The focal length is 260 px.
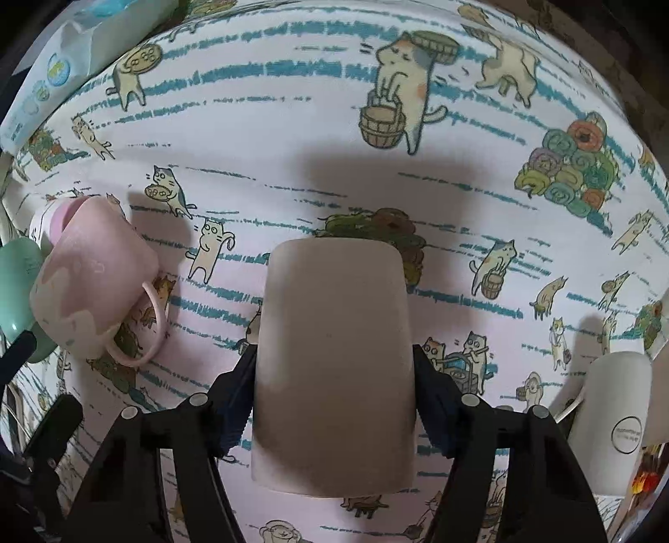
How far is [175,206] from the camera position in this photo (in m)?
0.162

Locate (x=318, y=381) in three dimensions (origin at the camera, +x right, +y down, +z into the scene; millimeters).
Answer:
(-5, 34, 84)

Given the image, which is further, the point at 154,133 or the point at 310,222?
the point at 310,222

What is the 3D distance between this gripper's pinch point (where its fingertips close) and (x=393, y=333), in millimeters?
45

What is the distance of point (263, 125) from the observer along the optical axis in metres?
0.097

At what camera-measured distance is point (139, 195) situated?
0.497ft

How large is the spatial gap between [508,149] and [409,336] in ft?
0.311

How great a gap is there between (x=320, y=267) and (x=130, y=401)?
0.177m

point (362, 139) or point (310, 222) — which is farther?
point (310, 222)

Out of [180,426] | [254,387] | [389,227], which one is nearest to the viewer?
[180,426]

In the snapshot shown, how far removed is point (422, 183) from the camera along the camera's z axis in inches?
4.49

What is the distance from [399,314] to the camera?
98mm

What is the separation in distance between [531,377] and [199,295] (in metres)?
0.253

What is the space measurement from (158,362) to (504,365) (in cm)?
24.5

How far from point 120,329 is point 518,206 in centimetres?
28.9

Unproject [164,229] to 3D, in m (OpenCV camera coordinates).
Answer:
(-0.143, -0.044, 0.180)

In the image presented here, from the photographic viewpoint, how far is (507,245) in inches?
5.48

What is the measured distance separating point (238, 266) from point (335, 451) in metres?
0.141

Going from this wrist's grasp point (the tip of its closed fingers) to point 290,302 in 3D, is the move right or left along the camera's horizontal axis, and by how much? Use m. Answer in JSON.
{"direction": "left", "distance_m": 0.018}

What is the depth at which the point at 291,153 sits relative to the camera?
0.362 ft

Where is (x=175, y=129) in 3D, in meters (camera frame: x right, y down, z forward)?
(-0.082, -0.079, 0.097)

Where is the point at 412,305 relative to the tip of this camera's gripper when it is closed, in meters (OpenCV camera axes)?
(0.051, -0.021, 0.036)

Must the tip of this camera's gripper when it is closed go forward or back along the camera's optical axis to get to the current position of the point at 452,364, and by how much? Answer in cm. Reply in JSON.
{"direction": "forward", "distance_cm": 2.0}

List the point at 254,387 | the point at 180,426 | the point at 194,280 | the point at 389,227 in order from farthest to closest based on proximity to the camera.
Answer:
the point at 194,280
the point at 389,227
the point at 254,387
the point at 180,426

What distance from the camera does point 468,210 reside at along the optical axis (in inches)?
4.84

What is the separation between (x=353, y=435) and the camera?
7.6 centimetres

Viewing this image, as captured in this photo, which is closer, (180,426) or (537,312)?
(180,426)
